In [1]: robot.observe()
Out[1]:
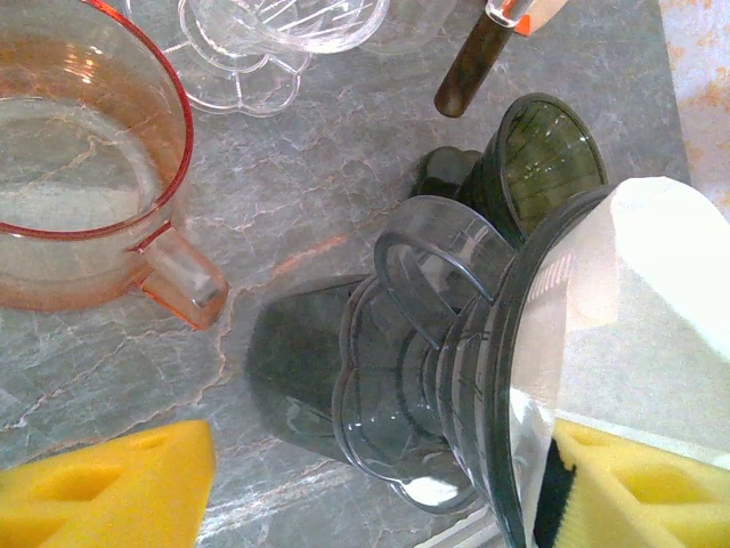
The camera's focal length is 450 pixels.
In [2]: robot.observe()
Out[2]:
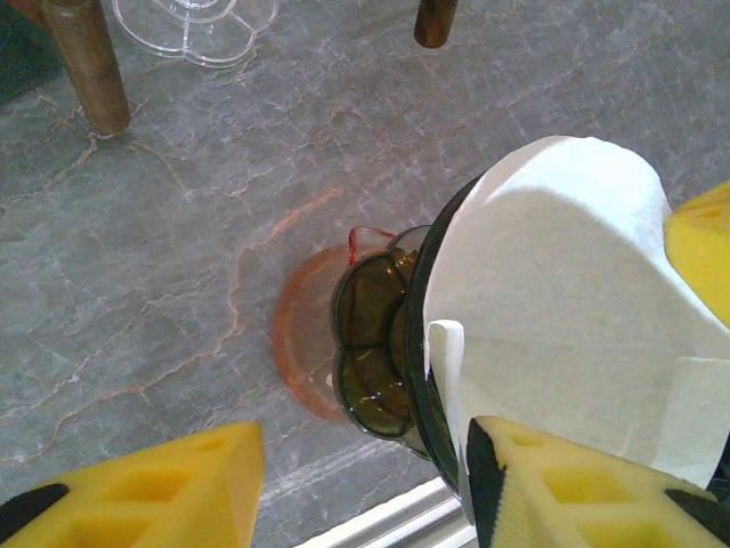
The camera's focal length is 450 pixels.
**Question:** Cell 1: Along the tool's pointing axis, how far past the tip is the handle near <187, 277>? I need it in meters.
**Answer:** Looks like 0.065 meters.

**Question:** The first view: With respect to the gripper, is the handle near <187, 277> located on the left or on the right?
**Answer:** Hmm, left.

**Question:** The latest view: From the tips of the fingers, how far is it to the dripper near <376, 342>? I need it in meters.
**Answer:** 0.084 meters, roughly.

